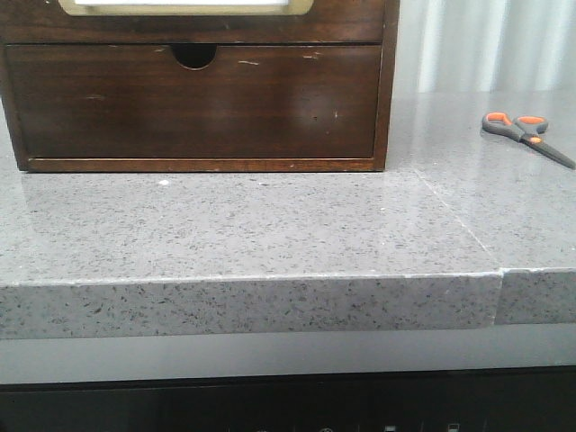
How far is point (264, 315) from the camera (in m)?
0.27
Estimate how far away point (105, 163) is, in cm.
41.8
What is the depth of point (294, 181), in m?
0.42
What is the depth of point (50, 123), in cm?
40.3
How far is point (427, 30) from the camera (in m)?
0.83
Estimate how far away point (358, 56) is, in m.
0.38
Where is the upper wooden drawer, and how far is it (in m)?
(159, 22), 0.371 m
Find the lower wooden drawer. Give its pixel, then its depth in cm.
(72, 102), 39.7 cm
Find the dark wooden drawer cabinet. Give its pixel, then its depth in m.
(119, 86), 0.392 m
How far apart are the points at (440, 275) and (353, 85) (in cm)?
20.0
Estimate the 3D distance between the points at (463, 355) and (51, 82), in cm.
40.1
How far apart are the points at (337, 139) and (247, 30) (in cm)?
12.3
